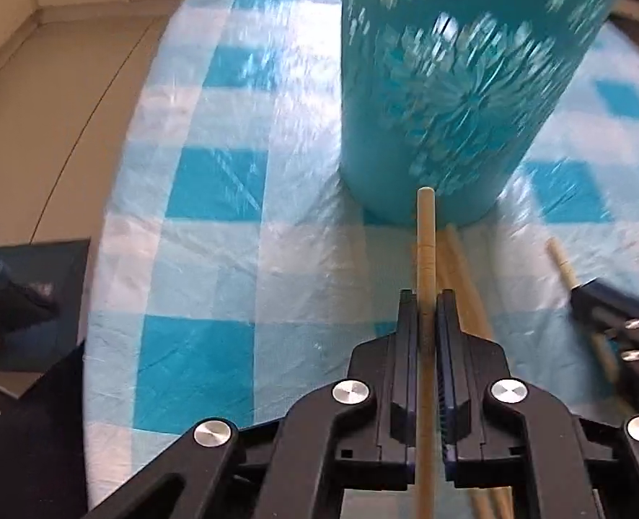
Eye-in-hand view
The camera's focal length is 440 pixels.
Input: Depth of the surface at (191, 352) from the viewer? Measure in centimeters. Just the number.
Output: 19.8
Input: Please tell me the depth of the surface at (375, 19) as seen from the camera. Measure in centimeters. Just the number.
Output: 14.6
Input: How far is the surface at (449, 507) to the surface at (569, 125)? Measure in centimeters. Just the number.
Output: 28.5
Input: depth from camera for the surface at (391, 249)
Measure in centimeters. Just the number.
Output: 23.2
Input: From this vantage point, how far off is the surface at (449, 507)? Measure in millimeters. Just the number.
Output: 160
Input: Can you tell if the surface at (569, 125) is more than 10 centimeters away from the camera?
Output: yes
